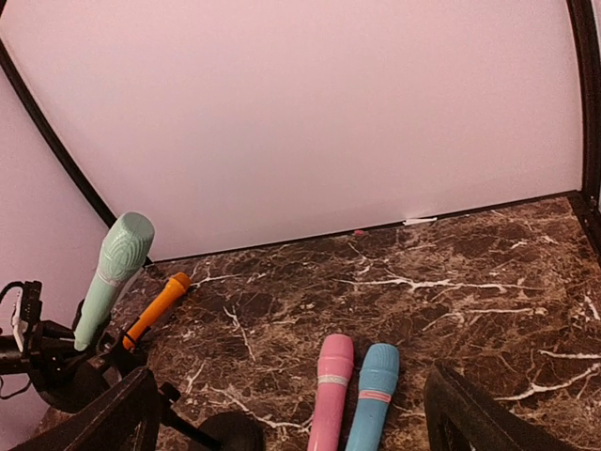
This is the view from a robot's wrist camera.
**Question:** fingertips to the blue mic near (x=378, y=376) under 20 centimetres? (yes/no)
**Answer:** No

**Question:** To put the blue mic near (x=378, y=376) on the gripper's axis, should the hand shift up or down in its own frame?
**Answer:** Down

